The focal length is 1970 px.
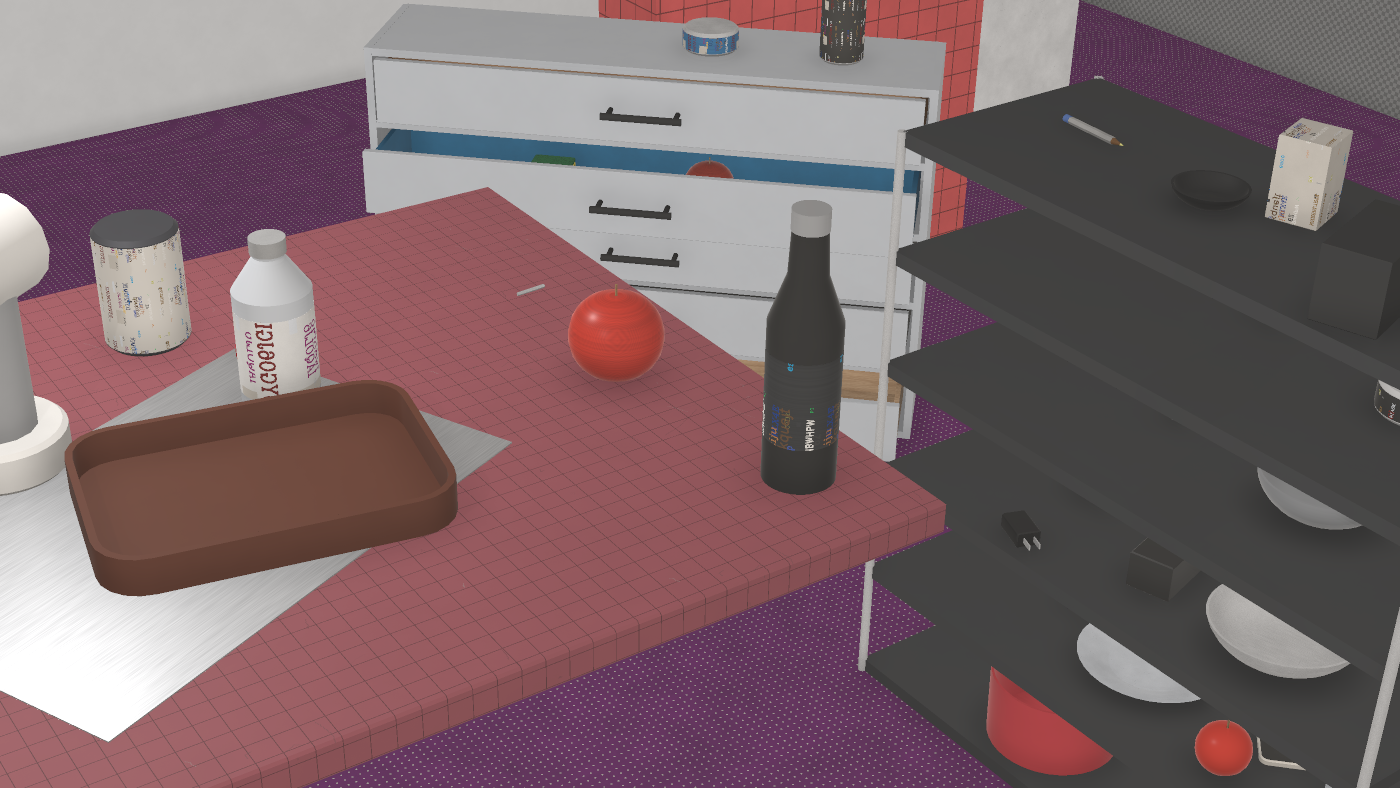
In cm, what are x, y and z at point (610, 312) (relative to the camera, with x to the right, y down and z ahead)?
(-7.5, -6.8, 164.3)

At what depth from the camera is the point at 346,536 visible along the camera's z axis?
1445mm

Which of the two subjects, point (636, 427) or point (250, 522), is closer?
point (250, 522)

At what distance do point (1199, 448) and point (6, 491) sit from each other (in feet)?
4.29

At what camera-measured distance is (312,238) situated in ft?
6.31

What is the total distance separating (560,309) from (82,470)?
0.47 m

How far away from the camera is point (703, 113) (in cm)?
290.8

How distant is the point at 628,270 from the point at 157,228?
4.669ft

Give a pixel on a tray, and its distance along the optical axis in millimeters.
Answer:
(257, 486), 1523 millimeters

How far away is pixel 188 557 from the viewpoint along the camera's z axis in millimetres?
1398

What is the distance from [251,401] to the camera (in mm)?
1581

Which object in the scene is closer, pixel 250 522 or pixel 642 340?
pixel 250 522

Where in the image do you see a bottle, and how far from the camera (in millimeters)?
(274, 321), 1574 millimeters

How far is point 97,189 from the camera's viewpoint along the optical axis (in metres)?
3.92

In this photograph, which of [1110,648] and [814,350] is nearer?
[814,350]

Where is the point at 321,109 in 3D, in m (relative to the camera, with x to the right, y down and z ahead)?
(-0.831, -0.624, 4.315)

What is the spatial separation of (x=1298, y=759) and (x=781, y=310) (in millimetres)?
878

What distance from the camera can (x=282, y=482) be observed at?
152.8 cm

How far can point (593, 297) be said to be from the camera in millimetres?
1663
